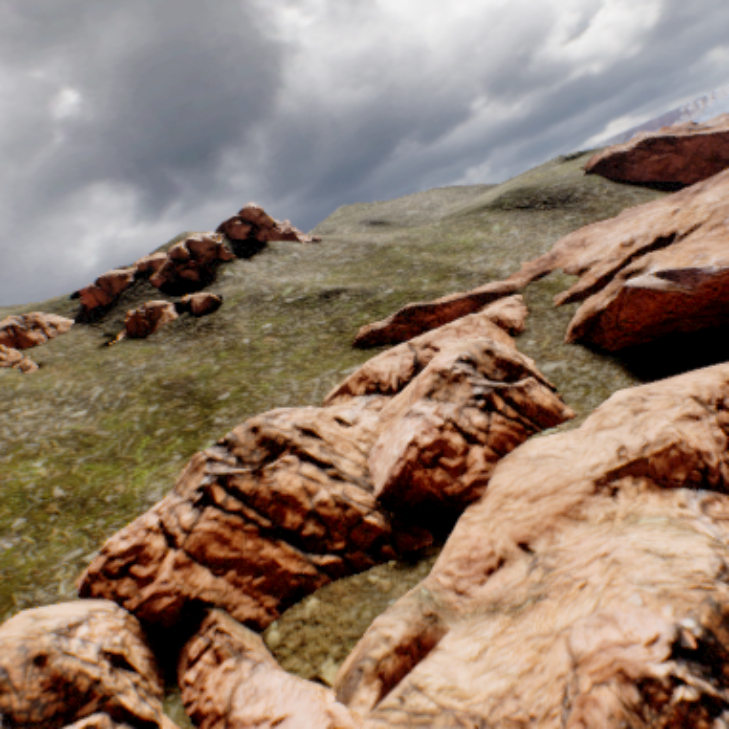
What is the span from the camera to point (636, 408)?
3650 centimetres

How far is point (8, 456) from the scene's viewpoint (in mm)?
56476

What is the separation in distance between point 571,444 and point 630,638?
1686cm

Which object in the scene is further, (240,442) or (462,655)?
(240,442)

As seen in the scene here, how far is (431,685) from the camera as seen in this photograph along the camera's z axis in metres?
26.4

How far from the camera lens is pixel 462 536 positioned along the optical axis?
34.2 metres

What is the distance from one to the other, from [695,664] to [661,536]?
679cm

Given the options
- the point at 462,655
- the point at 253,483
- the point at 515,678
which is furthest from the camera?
the point at 253,483

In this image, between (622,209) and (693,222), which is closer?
(693,222)

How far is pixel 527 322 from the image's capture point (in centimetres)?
5693

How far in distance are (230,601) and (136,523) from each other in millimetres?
7900

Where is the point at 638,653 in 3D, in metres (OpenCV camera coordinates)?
(8.91, 9.22, 20.06)

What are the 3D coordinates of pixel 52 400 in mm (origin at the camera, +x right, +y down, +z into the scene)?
(-31365, 3316, 66450)

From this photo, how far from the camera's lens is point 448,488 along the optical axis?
122 feet

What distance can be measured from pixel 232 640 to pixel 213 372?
118 feet

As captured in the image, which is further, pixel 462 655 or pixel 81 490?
pixel 81 490

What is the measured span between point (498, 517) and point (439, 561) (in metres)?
3.98

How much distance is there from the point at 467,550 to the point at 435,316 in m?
31.5

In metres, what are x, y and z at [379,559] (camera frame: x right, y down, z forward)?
(1.08, 10.80, 35.86)

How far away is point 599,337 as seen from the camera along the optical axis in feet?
162

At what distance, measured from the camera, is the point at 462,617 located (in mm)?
30463

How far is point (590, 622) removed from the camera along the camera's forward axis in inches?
877

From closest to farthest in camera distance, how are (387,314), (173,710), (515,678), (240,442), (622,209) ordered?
(515,678)
(173,710)
(240,442)
(387,314)
(622,209)
